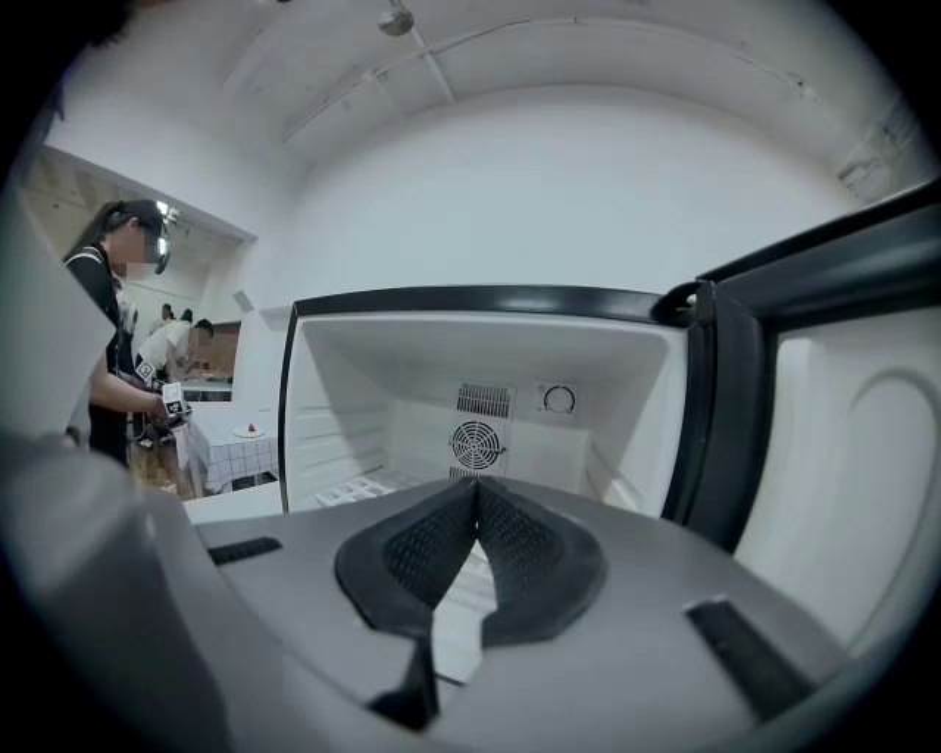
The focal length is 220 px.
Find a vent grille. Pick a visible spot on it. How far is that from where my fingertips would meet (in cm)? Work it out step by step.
Where the fingertips would meet: at (461, 474), depth ≈ 10.7 cm
Vent grille: at (475, 399), depth ≈ 37.3 cm
Forward = object depth - fingertip depth = 37.3 - 10.7 = 26.6 cm
Right of the fingertips ≈ 0.7 cm
Down from the fingertips ≈ -0.3 cm
Distance = sqrt(forward^2 + right^2 + down^2) = sqrt(26.6^2 + 0.7^2 + (-0.3)^2) = 26.6 cm
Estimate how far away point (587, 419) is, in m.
0.310
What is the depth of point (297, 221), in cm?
141.2
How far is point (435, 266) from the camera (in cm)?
91.9
